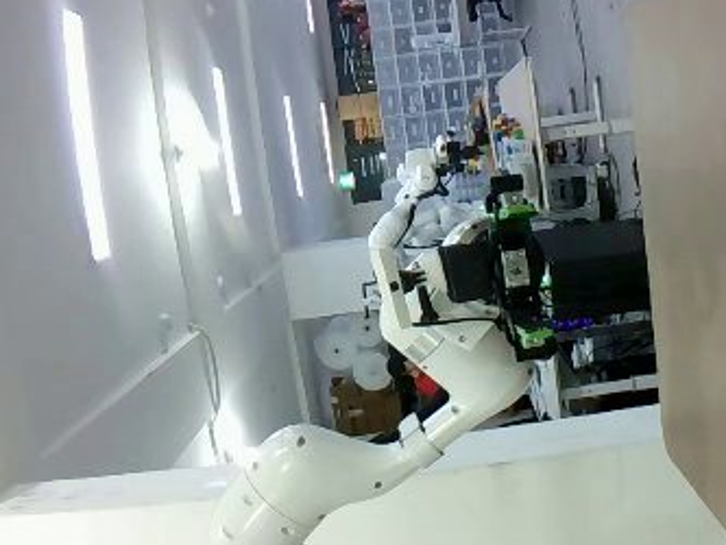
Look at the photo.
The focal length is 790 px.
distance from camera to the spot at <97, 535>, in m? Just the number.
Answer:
2.02
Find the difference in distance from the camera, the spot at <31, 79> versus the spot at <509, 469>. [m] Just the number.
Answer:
1.04
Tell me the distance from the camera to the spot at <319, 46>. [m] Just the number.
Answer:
6.63
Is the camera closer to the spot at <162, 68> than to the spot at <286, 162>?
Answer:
yes
